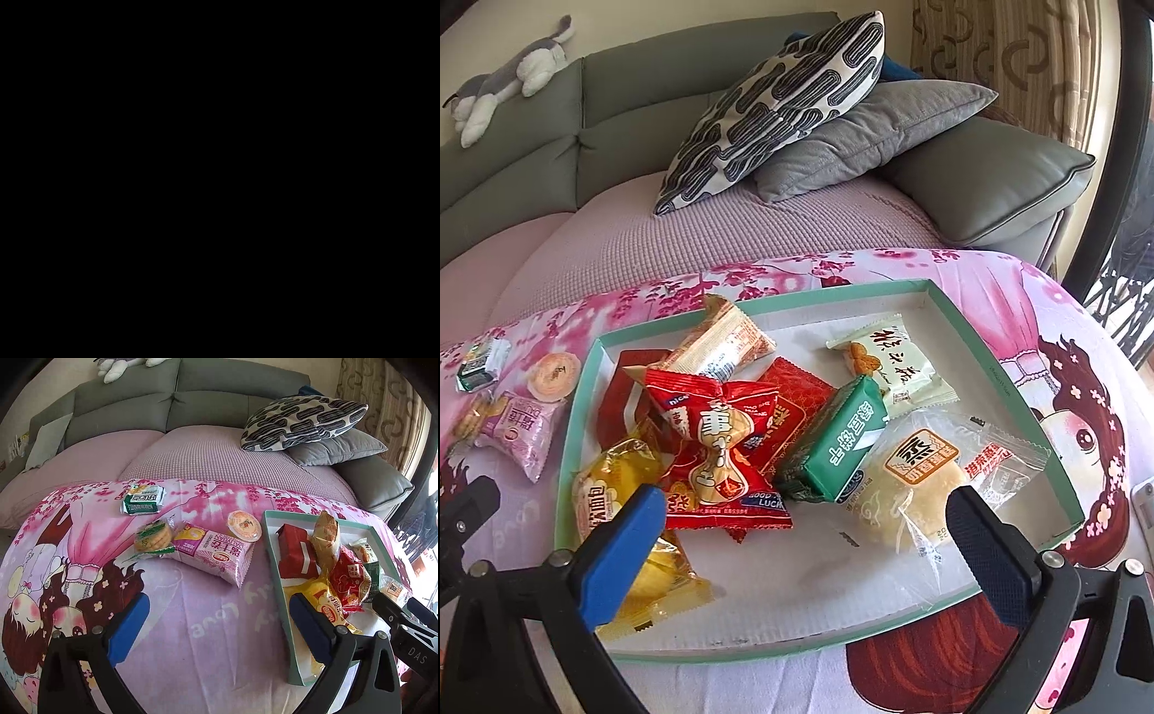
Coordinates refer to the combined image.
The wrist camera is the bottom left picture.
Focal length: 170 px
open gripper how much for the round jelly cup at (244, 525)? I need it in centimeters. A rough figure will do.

5

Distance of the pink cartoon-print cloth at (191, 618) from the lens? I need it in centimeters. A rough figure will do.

16

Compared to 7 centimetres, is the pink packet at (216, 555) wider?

no

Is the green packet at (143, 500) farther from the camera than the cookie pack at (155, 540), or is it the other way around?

green packet

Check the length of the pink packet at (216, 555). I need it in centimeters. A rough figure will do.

9

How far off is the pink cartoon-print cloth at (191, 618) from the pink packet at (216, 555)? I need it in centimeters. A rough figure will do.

7

